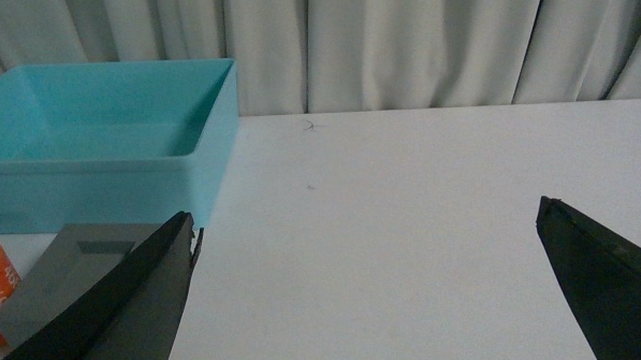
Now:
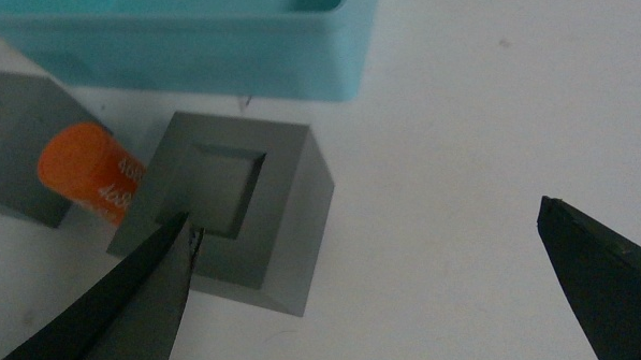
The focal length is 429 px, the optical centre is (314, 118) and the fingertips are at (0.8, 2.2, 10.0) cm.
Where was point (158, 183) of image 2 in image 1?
[45, 271]
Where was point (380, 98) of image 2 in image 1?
[224, 225]
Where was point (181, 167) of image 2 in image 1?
[63, 264]
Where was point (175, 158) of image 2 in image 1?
[58, 257]
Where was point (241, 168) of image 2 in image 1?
[113, 260]
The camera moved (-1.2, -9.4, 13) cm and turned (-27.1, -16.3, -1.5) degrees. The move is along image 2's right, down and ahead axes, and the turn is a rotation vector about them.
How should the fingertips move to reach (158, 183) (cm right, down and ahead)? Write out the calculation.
In image 1: (45, 271)
Lens distortion: small
Without the rotation = (45, 271) rotated by (27.1, 16.3, 1.5) degrees = (201, 51)
Disparity in y = 51 - 183 = -132 px
Pixels from centre = 51 - 118 = -67 px
Depth = (focal length * move down - pixels from centre * move ahead) / disparity = (429 * (-9.4) - (-67) * 13) / (-132) = (-4032.6 - (-871)) / (-132) = -3161.6 / (-132) = 24.0 cm
Right of the camera = (x - centre x) * depth / focal length = (158 - 314) * 24.0 / 429 = -8.7 cm
Down from the camera = (y - centre y) * depth / focal length = (183 - 118) * 24.0 / 429 = 3.6 cm
From the fingertips = (right, down, depth) - fingertips = (-8.7, 3.6, 24.0) - (0.8, 2.2, 10.0) = (-9.5, 1.4, 14.0) cm
Between the fingers? no
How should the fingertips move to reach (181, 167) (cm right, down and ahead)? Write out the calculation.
In image 1: (63, 264)
Lens distortion: small
Without the rotation = (63, 264) rotated by (27.1, 16.3, 1.5) degrees = (214, 46)
Disparity in y = 46 - 167 = -121 px
Pixels from centre = 46 - 118 = -72 px
Depth = (focal length * move down - pixels from centre * move ahead) / disparity = (429 * (-9.4) - (-72) * 13) / (-121) = (-4032.6 - (-936)) / (-121) = -3096.6 / (-121) = 25.6 cm
Right of the camera = (x - centre x) * depth / focal length = (181 - 314) * 25.6 / 429 = -7.9 cm
Down from the camera = (y - centre y) * depth / focal length = (167 - 118) * 25.6 / 429 = 2.9 cm
From the fingertips = (right, down, depth) - fingertips = (-7.9, 2.9, 25.6) - (0.8, 2.2, 10.0) = (-8.7, 0.7, 15.6) cm
Between the fingers? no
